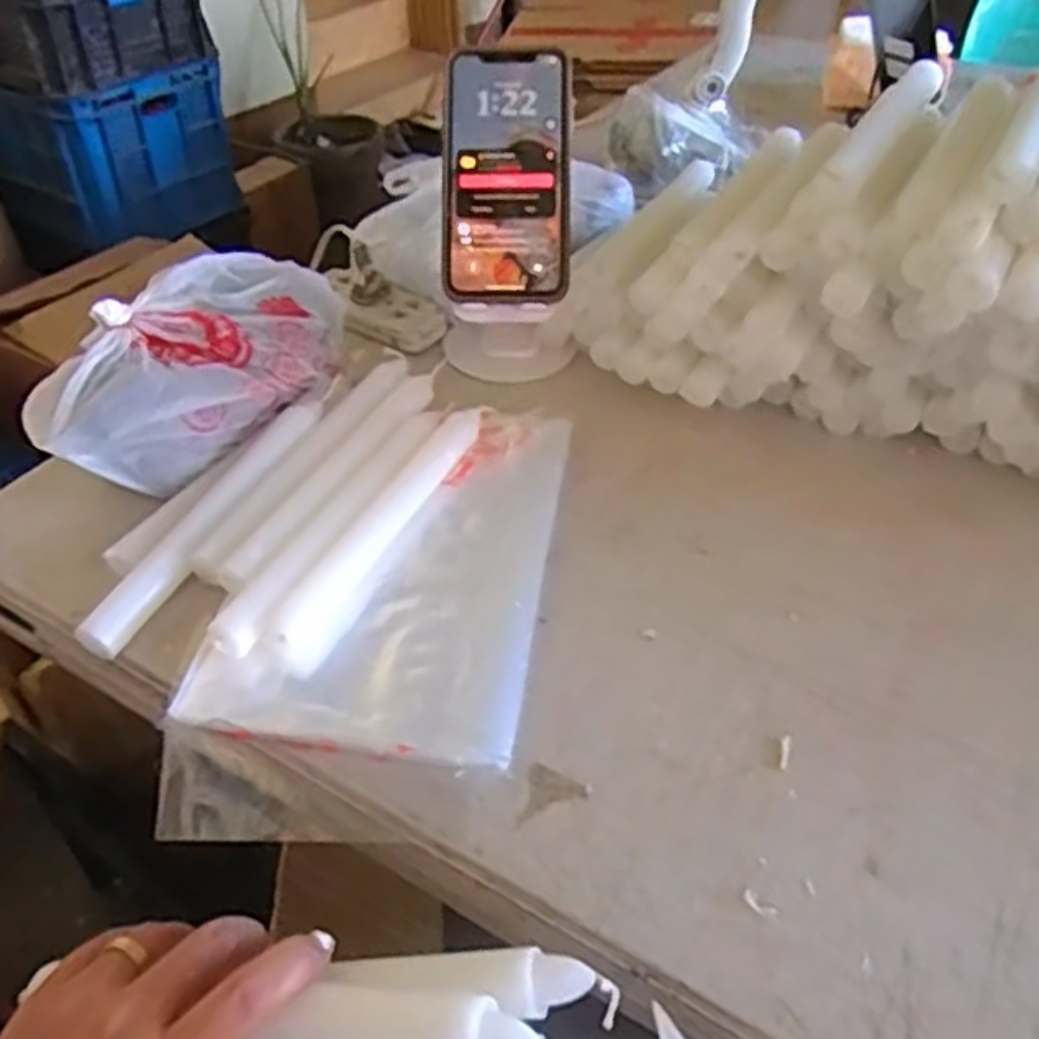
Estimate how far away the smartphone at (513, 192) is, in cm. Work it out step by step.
Opposite edges: (508, 48), (505, 304)
Real size across the view ≈ 16.0 cm
Apparent size = √((508 - 505)² + (304 - 48)²) = 256 px
Focal length ≈ 930 px
Depth = focal length · real size / apparent size = 930 · 16.0 / 256 = 58.1 cm
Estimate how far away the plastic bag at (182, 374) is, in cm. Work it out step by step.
Opposite edges: (56, 457), (304, 266)
Real size across the view ≈ 18.7 cm
Apparent size = √((304 - 56)² + (457 - 266)²) = 313 px
Depth = focal length · real size / apparent size = 930 · 18.7 / 313 = 55.6 cm
